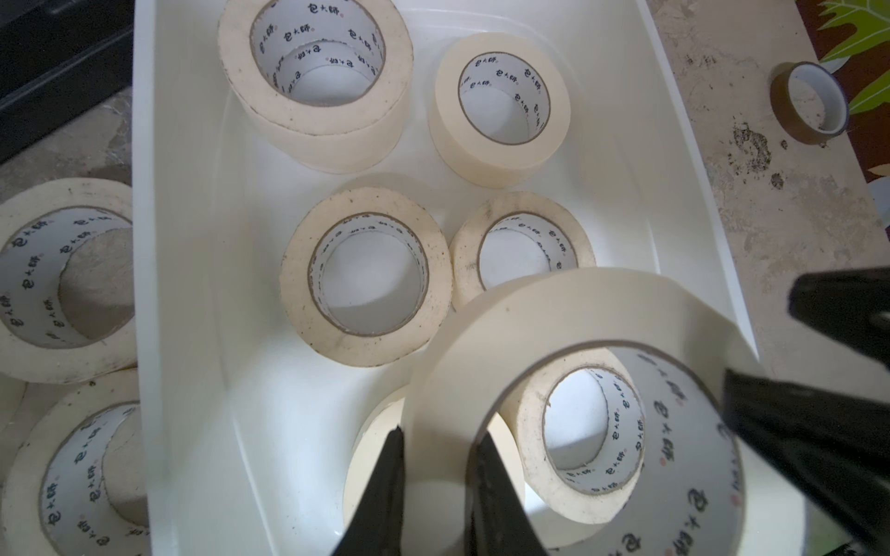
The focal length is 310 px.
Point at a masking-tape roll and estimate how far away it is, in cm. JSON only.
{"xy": [279, 39], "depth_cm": 21.3}
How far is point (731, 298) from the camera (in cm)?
20.0
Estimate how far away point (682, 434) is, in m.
0.101
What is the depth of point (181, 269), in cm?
15.8
